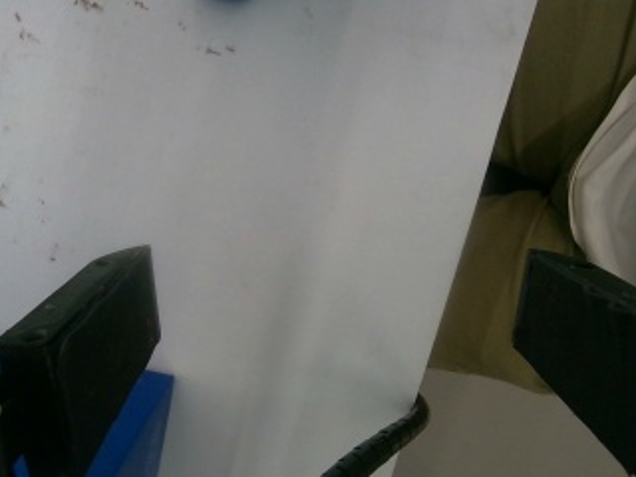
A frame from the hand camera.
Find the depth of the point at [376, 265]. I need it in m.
0.249m

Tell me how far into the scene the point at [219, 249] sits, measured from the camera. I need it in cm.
24.0cm

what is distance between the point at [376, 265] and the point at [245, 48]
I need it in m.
0.139m

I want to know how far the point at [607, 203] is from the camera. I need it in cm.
33.0cm

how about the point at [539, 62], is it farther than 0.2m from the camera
Yes

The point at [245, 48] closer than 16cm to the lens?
No

